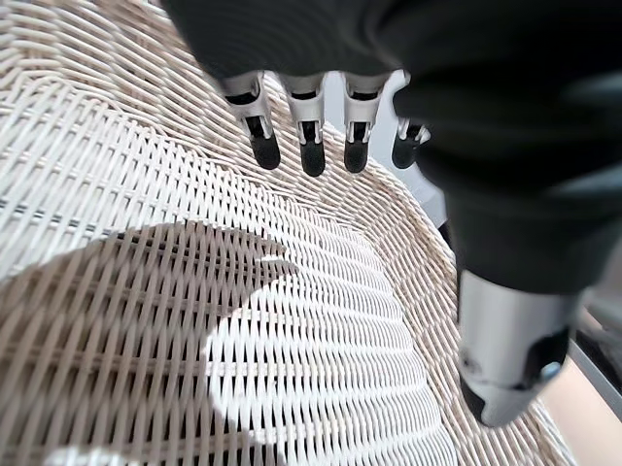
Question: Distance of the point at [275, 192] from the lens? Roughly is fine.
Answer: Relative to the camera, the point at [275, 192] sits at a depth of 24 centimetres.

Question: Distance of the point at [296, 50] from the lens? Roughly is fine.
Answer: Relative to the camera, the point at [296, 50] sits at a depth of 7 centimetres.

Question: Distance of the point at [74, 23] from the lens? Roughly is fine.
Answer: Relative to the camera, the point at [74, 23] sits at a depth of 15 centimetres.

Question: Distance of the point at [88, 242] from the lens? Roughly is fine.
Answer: Relative to the camera, the point at [88, 242] sits at a depth of 12 centimetres.

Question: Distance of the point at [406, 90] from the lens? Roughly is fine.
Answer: Relative to the camera, the point at [406, 90] sits at a depth of 6 centimetres.

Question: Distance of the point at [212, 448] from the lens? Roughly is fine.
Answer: Relative to the camera, the point at [212, 448] sits at a depth of 11 centimetres.

